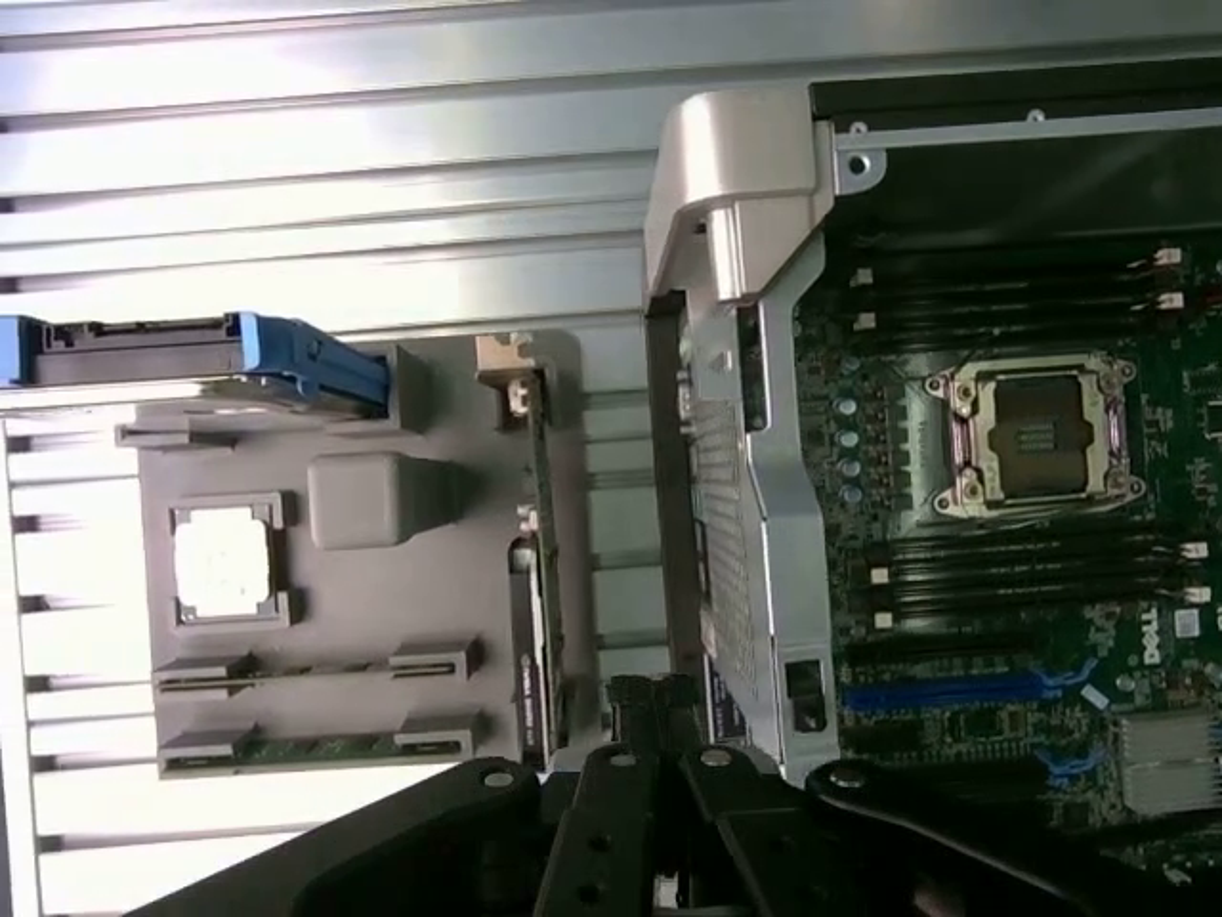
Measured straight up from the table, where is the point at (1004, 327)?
17 mm
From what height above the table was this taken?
371 mm
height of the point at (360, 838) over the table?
285 mm
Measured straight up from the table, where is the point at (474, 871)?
277 mm
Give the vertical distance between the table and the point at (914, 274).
18 mm
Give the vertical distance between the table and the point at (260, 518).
20 mm
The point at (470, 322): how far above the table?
0 mm
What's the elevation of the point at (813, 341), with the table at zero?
16 mm
